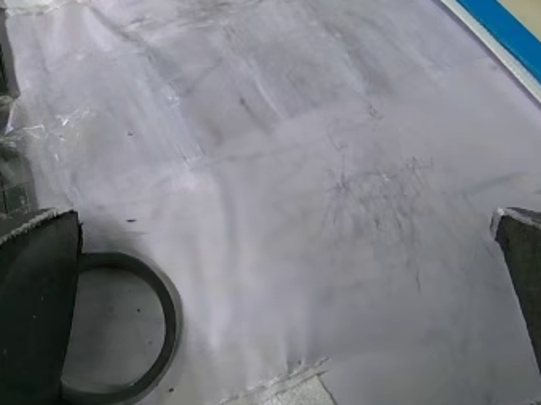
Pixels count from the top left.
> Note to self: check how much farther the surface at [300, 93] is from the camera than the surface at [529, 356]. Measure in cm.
3.1 centimetres
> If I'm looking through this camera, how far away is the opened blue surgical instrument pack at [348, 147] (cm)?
12.2 centimetres
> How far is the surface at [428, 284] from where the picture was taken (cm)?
10.6 centimetres
